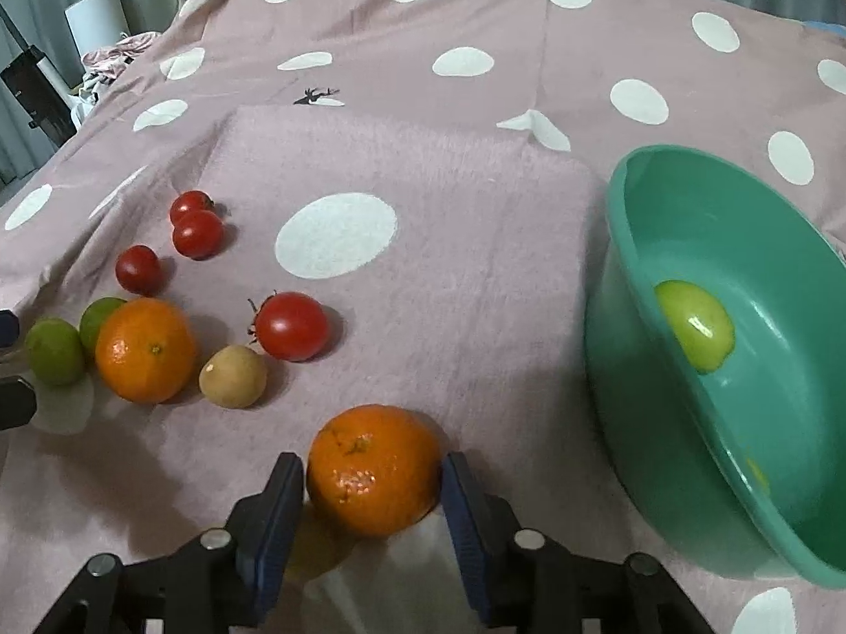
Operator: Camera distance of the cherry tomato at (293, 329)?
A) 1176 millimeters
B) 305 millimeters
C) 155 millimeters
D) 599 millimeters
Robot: C
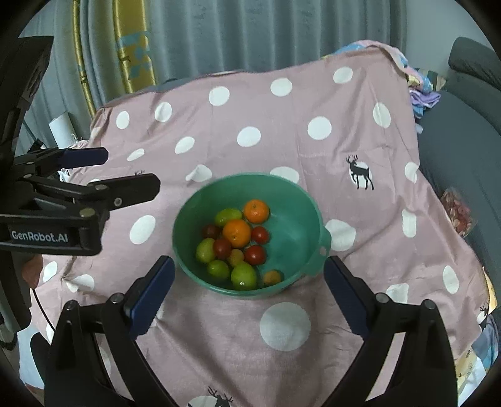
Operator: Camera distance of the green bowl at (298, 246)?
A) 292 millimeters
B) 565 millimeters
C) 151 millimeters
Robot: A
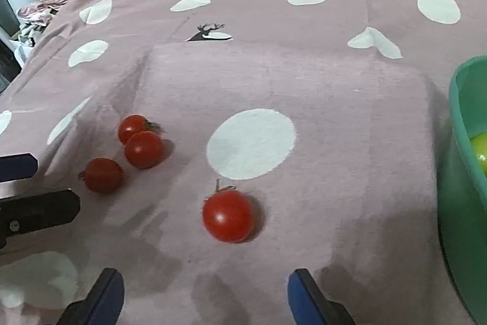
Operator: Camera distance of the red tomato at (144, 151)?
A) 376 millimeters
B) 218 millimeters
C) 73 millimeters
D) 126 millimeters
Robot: B
